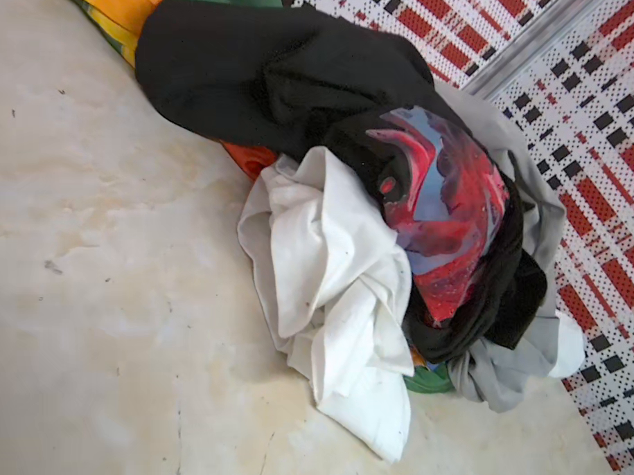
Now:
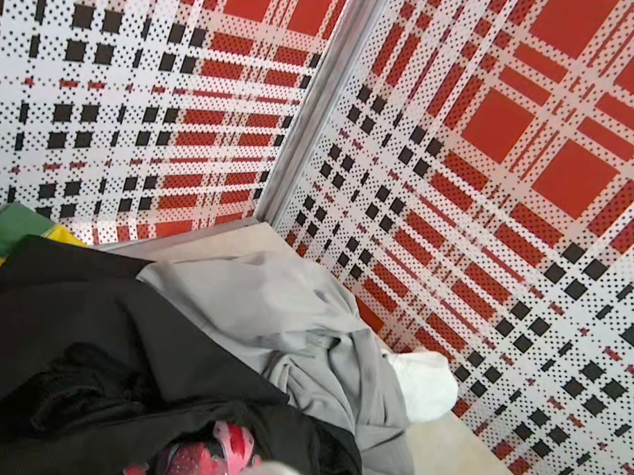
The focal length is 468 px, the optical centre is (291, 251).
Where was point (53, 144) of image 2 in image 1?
out of view
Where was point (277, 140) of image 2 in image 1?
[471, 68]
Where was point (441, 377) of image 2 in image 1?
[573, 339]
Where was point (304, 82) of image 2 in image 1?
[525, 18]
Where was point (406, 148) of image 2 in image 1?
[607, 114]
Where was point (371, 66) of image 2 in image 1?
[600, 25]
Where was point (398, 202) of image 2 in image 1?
[574, 165]
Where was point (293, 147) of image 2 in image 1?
[481, 83]
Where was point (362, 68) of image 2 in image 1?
[589, 25]
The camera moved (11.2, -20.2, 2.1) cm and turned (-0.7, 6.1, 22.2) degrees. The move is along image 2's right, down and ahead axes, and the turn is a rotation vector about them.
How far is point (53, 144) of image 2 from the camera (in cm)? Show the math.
Match in image 1: out of view, so can't triangulate
Estimated depth ≈ 51.7 cm
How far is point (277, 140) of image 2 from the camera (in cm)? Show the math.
Match in image 1: (471, 68)
Lens distortion: small, but non-square pixels can throw off triangulation
Estimated depth ≈ 78.7 cm
